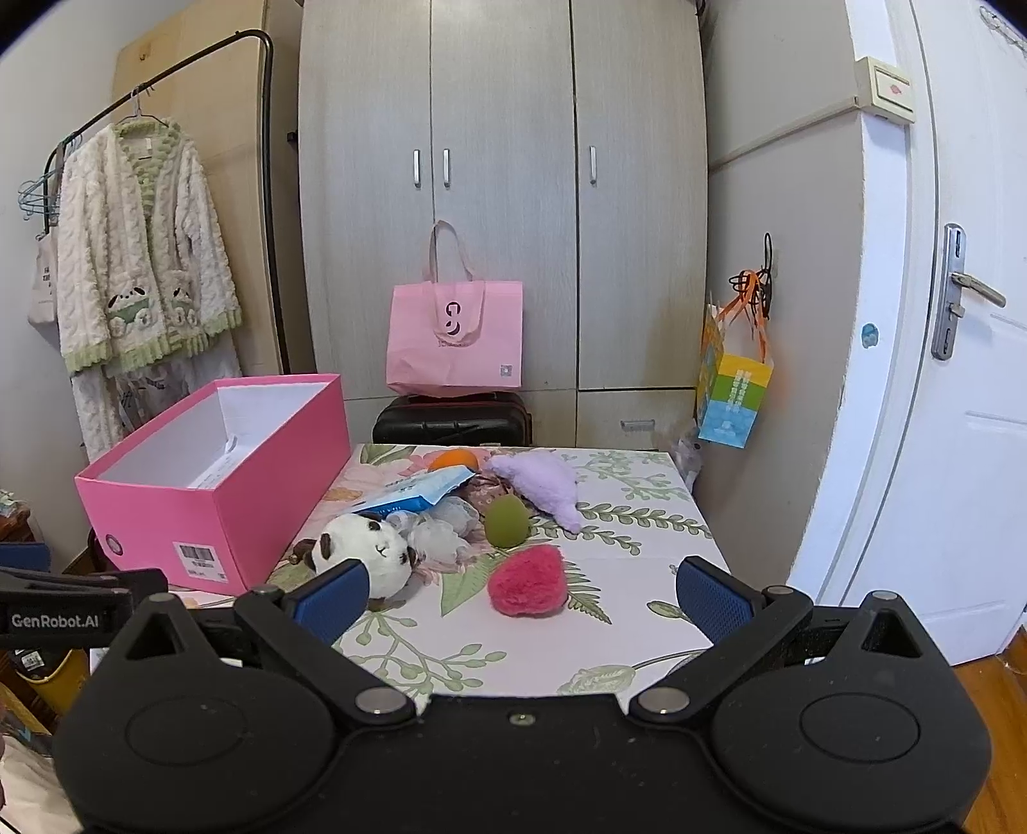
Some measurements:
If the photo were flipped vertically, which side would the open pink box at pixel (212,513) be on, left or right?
Left.
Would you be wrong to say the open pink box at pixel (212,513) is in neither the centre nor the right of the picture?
No.
